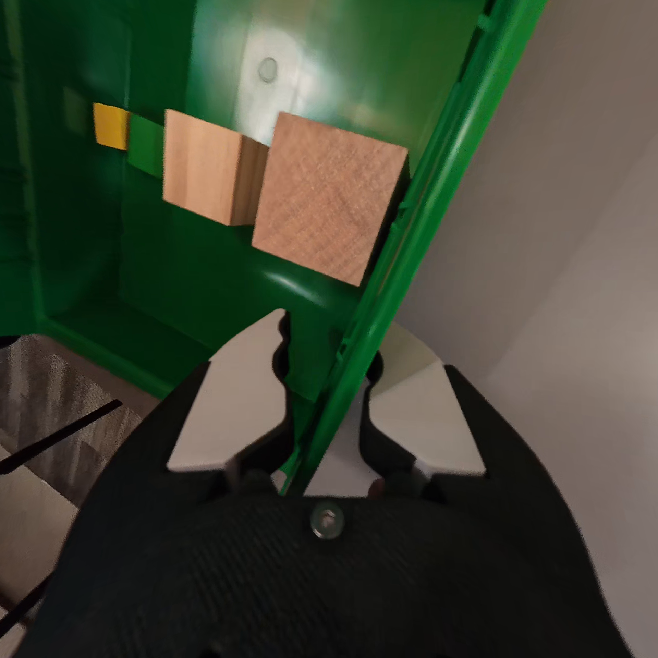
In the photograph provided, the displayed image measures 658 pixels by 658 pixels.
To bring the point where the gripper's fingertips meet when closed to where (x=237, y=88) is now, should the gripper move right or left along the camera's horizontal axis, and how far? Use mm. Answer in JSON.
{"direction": "left", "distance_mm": 49}

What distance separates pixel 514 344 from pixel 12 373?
2538 mm

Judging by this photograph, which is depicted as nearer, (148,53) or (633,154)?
(633,154)

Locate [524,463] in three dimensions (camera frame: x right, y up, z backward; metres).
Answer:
(0.046, -0.031, -0.065)

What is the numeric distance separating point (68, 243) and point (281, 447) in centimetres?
20.6

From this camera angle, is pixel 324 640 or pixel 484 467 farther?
pixel 484 467

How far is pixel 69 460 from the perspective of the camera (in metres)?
1.79

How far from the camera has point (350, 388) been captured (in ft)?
0.24

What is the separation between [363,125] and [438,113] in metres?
0.04

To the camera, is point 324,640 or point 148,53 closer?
point 324,640

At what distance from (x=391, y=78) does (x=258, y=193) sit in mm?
82

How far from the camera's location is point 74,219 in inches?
6.87

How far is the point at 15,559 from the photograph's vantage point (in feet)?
7.72

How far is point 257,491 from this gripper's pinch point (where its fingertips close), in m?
0.10

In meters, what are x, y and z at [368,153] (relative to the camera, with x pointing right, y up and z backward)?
(0.014, 0.063, -0.099)

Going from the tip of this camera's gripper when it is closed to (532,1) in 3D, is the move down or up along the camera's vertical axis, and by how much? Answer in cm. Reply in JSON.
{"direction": "up", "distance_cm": 4.8}

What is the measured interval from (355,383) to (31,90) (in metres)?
0.21

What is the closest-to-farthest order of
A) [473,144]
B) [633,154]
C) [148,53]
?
[473,144] < [633,154] < [148,53]

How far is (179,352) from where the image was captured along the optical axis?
0.20 meters

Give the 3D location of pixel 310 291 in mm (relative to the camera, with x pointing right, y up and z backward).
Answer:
(-12, 23, -174)

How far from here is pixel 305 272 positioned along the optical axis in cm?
17.1

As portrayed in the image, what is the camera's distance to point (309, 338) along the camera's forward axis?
18.4 centimetres

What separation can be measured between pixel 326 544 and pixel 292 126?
0.13m

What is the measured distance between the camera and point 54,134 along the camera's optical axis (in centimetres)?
14.9

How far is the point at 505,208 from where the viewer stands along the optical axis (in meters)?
0.13

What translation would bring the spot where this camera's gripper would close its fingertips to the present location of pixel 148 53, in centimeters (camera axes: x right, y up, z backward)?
(-10.2, 14.9, -1.1)

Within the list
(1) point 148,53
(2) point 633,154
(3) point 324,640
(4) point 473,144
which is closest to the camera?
(3) point 324,640
